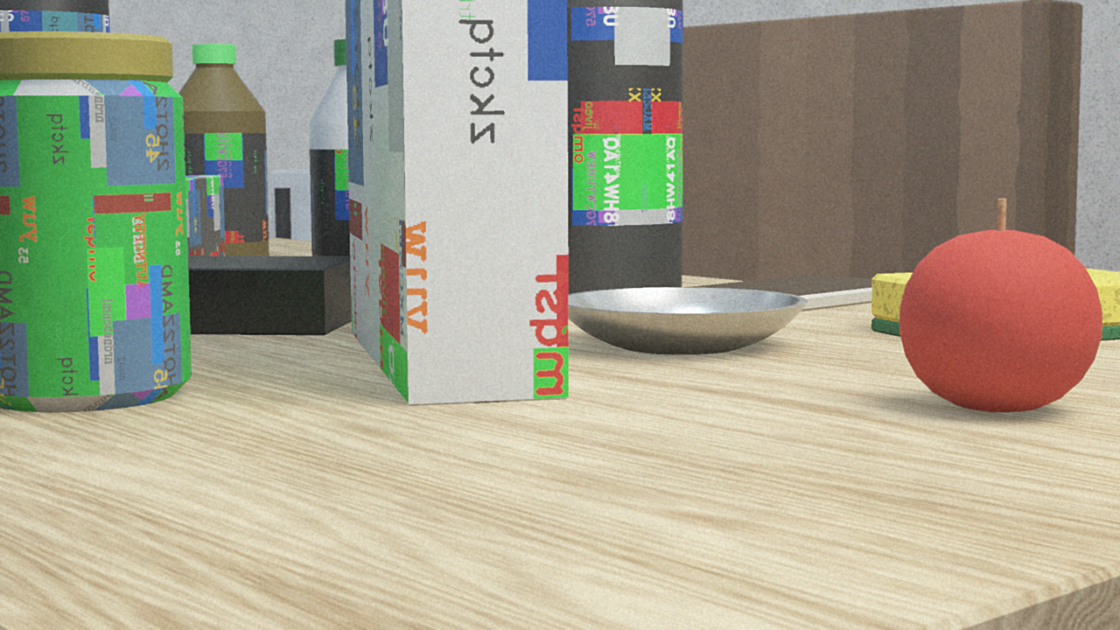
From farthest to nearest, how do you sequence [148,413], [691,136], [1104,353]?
[691,136]
[1104,353]
[148,413]

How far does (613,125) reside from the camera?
33.25 inches

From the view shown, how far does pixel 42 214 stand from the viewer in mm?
503

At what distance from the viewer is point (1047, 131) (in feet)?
6.798

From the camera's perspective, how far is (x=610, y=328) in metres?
0.629

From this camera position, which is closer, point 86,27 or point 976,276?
point 976,276

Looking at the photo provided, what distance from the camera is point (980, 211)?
2136mm

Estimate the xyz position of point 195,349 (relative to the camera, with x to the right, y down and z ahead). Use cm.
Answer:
(-15.3, 1.4, 66.6)

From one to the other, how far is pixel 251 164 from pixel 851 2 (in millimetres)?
3046

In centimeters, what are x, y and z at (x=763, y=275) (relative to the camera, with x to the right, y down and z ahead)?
(31.3, -6.1, 244.7)

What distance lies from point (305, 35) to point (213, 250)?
13.653ft

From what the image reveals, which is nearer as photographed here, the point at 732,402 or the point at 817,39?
the point at 732,402

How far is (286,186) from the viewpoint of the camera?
2.802m

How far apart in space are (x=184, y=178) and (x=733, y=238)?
199.0 centimetres

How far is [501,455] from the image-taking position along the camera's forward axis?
17.47 inches

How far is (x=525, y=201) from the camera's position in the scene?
525 mm

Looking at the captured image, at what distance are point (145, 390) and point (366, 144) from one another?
0.152 m
